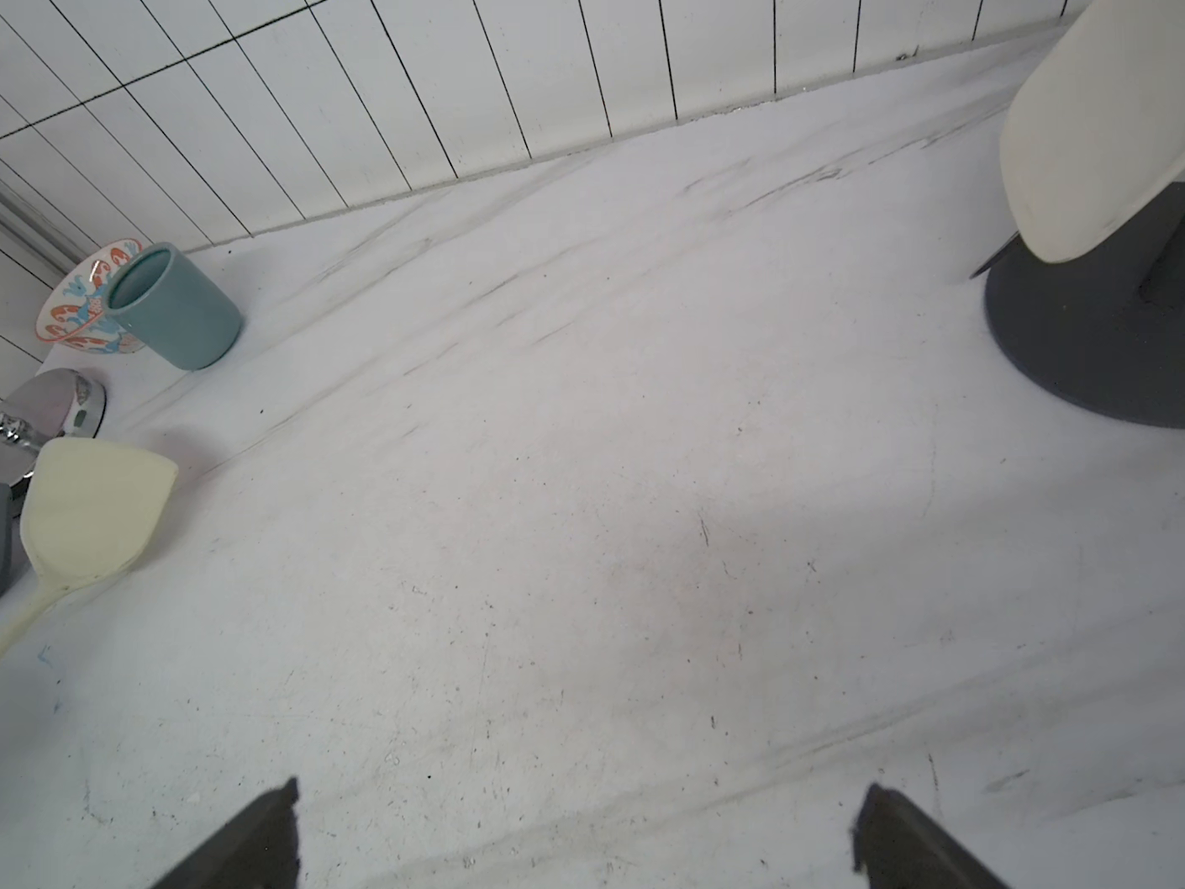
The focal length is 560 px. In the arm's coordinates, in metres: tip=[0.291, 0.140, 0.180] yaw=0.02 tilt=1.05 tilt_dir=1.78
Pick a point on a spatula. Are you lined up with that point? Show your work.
Spatula: at (99, 484)
Spot straight below the gripper: (705, 857)
Offset right in the picture ≈ -0.378 m
Offset up in the picture ≈ 0.202 m
Picture right, in the arm's axes = (cos(yaw), sin(yaw)) = (cos(0.02), sin(0.02)) = (1.000, 0.020)
Picture up, in the arm's axes = (-sin(yaw), cos(yaw)) = (-0.020, 1.000)
Move = offset right × picture right + offset up × picture up = -0.378 × (1.000, 0.020) + 0.202 × (-0.020, 1.000) = (-0.382, 0.194) m
Goal = tip + move = (0.291, 0.140) + (-0.382, 0.194) = (-0.091, 0.334) m
Distance to move = √((-0.382)² + 0.194²) = 0.428 m
Lined up (within 0.02 m)? 0.428 ≥ 0.02, so no
